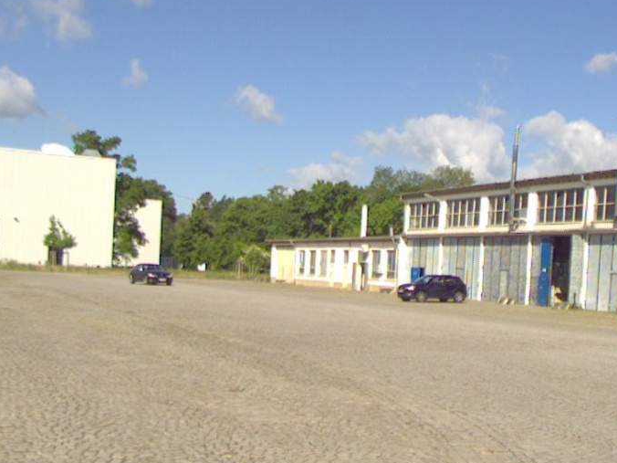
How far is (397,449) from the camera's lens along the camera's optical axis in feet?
25.3

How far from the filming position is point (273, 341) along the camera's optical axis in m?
18.9

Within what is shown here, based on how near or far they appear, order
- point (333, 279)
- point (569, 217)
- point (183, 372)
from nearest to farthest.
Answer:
1. point (183, 372)
2. point (569, 217)
3. point (333, 279)

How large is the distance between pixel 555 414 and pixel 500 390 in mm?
2021

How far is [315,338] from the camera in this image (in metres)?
20.2

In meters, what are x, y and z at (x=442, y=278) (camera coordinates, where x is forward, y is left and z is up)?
(53.44, -7.92, -2.75)

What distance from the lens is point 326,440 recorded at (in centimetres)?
796

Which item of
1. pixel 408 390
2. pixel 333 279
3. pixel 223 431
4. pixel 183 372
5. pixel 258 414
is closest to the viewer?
pixel 223 431

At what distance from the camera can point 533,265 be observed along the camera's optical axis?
2146 inches

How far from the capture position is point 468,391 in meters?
11.6

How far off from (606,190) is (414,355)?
118 feet

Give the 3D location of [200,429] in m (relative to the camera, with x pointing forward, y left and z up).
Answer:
(8.14, 0.98, -1.74)

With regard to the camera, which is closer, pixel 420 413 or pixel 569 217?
pixel 420 413

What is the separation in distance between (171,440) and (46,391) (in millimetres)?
2962

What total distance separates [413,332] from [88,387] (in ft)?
44.7

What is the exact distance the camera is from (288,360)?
49.4ft

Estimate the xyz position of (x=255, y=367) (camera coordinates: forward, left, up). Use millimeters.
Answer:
(13947, 826, -2040)

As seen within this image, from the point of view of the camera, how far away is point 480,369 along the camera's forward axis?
47.2 feet

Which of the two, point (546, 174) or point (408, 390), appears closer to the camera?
point (408, 390)

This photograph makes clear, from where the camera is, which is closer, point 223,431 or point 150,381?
point 223,431

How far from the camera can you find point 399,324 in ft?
85.5

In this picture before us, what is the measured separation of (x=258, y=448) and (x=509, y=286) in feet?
167

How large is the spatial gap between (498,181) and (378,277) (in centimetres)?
1656
